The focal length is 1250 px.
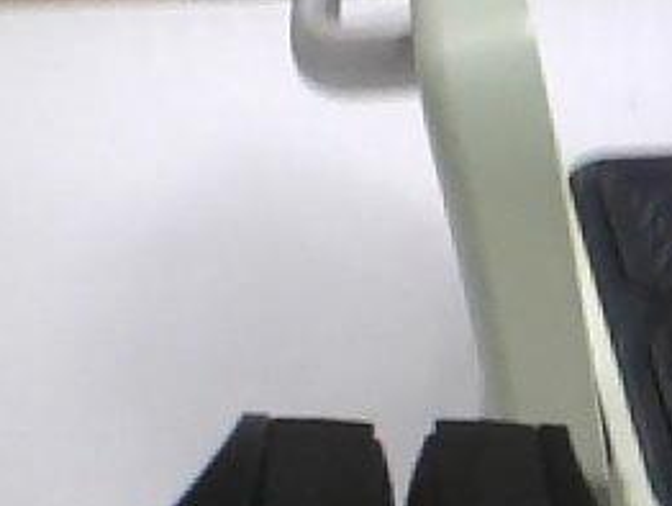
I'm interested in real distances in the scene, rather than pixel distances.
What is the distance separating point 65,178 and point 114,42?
0.567 ft

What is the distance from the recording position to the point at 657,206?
564mm

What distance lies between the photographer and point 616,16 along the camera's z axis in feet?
2.797

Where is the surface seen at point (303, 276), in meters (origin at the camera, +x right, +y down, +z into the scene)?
(-0.016, 0.012, 0.635)

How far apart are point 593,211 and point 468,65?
0.272 m

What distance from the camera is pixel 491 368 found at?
0.353 meters

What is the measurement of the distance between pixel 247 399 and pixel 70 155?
0.811 ft

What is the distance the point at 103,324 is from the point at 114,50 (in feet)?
0.986

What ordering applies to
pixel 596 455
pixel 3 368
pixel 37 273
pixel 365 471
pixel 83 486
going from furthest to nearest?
pixel 37 273 → pixel 3 368 → pixel 83 486 → pixel 596 455 → pixel 365 471

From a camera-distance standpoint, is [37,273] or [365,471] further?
[37,273]

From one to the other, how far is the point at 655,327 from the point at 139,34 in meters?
0.497

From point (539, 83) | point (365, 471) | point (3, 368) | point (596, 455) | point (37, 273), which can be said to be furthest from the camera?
point (37, 273)

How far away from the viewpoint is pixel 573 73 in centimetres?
78.9

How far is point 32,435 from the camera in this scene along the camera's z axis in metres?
0.554

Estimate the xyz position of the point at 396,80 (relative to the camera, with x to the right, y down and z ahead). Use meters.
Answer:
(0.017, -0.048, 0.349)

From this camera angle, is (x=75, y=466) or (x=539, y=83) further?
(x=75, y=466)

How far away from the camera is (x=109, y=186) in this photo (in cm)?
71.4

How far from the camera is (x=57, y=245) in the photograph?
671 millimetres

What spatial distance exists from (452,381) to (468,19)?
0.273 meters

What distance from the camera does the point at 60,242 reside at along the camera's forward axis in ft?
2.207

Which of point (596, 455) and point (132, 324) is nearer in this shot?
point (596, 455)

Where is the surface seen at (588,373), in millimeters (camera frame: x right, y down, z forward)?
(70, 33, 345)

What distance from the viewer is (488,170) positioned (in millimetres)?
311
